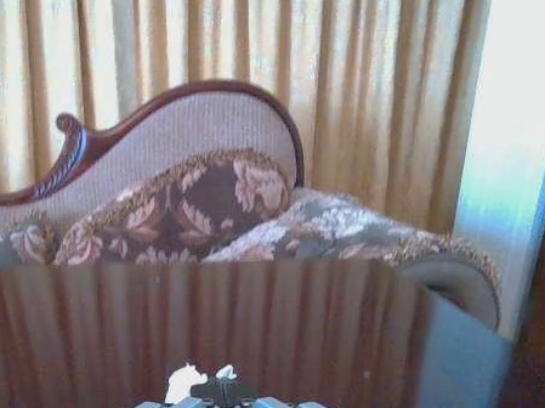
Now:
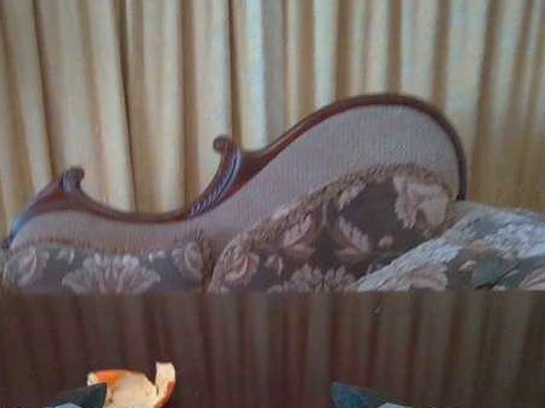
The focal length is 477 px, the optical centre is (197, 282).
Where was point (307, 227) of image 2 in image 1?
[151, 210]
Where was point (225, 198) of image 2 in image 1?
[71, 179]
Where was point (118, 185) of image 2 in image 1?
out of view
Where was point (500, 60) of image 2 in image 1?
[334, 60]
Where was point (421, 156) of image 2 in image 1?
[262, 143]
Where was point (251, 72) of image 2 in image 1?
[102, 50]
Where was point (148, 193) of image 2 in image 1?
out of view
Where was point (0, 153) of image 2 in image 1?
out of view
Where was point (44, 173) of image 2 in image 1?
out of view
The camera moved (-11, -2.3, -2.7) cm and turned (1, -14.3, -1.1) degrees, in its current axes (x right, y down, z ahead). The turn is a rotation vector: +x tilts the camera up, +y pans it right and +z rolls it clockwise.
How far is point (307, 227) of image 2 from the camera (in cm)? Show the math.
Same point in image 1: (151, 210)
Lens distortion: small
With the camera's turn undone = (151, 210) rotated by (-1, 14.3, 1.1) degrees = (272, 218)
Parallax in x = 272 − 307 = -35 px
Pixels from centre = 272 − 197 = 75 px
Depth = (focal length × move right − pixels from centre × move ahead) / parallax = (477 × (-11) − 75 × (-2.7)) / (-35) = (-5247 − (-202.5)) / (-35) = -5044.5 / (-35) = 144.1 cm
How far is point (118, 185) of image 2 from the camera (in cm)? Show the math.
Same point in image 1: out of view, so can't triangulate
Depth by eye ≈ 226.0 cm
